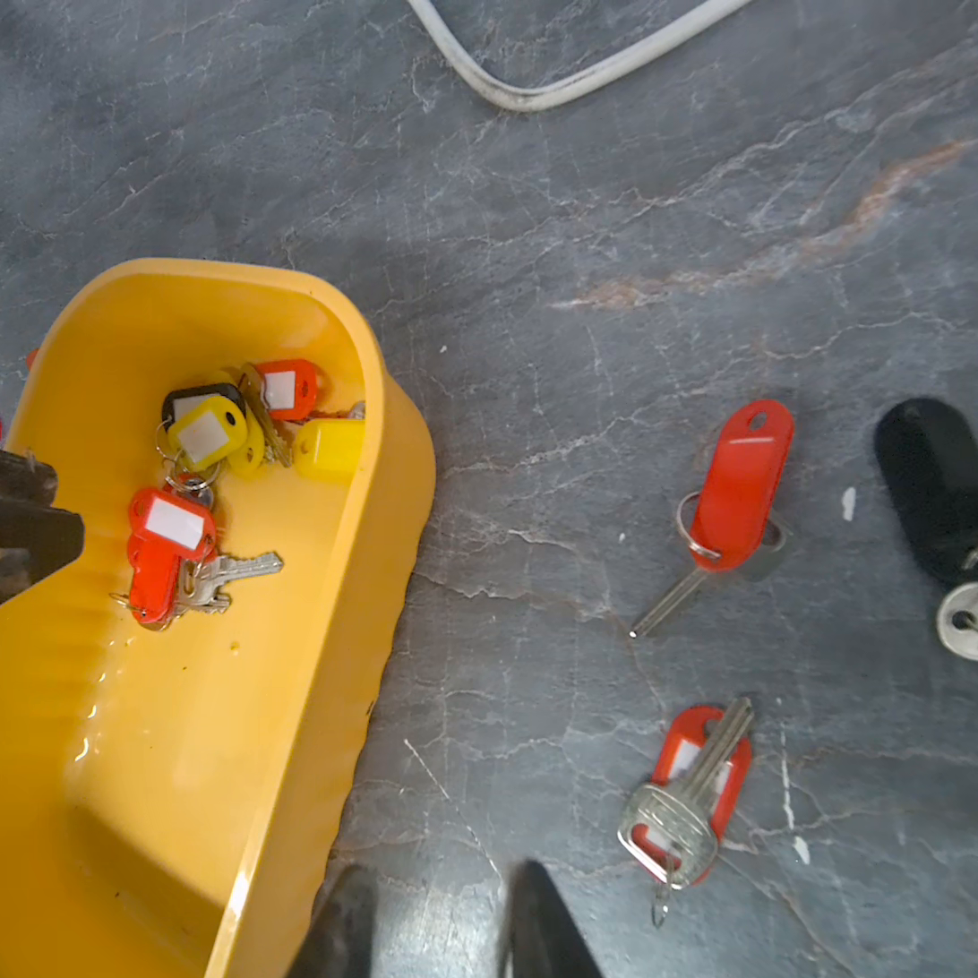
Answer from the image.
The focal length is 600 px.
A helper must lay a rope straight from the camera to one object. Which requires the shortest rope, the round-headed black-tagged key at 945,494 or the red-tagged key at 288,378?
the round-headed black-tagged key
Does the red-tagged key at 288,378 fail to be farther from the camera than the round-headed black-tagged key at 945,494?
no
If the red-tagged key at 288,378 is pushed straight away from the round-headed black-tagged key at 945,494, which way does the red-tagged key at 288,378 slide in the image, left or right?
left
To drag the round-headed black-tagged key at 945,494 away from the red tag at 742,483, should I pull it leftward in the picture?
no
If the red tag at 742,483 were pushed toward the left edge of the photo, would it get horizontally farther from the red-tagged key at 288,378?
no
